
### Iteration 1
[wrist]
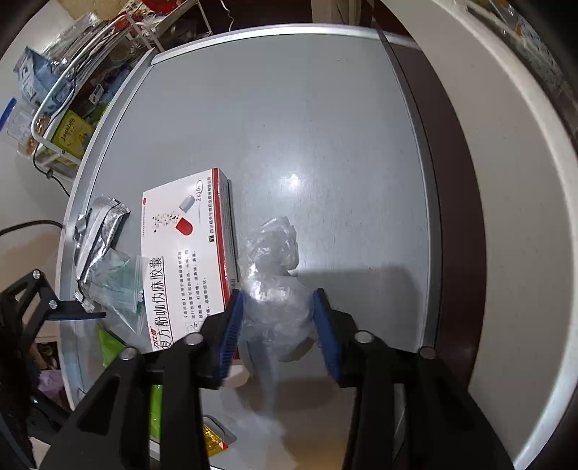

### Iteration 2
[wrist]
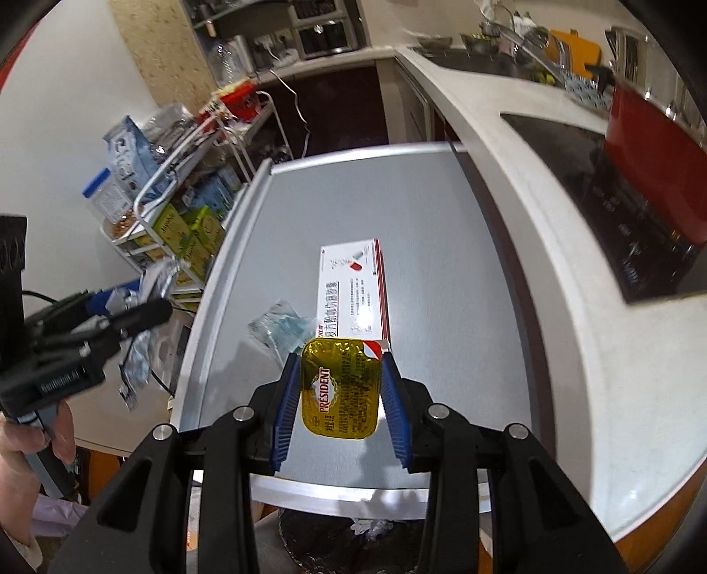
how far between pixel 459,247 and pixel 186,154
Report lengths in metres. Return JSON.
{"answer_m": 0.762}
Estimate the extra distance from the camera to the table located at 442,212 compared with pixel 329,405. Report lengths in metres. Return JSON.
{"answer_m": 0.221}
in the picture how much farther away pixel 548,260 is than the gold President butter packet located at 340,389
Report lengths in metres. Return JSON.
{"answer_m": 0.022}
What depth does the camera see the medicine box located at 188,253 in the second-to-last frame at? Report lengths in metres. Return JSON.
{"answer_m": 0.134}
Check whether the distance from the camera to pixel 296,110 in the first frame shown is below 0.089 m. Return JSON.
{"answer": false}
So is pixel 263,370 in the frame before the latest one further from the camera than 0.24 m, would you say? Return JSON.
{"answer": false}
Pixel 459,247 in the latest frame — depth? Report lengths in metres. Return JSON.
{"answer_m": 0.305}
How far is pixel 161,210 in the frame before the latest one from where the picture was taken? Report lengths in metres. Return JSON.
{"answer_m": 0.145}
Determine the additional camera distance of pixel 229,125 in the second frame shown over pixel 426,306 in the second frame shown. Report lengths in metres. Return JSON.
{"answer_m": 0.543}
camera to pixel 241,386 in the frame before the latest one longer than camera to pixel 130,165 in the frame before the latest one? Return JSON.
{"answer": false}
